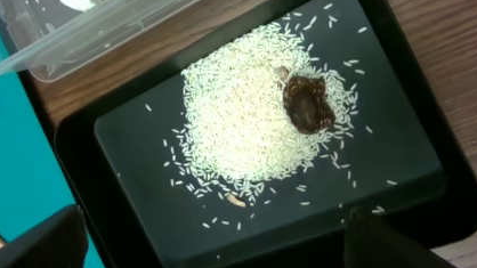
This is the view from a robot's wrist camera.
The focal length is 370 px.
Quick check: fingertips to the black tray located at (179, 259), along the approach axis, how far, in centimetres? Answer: 16.8 centimetres.
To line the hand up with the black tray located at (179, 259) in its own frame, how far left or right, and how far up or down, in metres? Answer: Left: 0.032 metres; down: 0.205 metres.
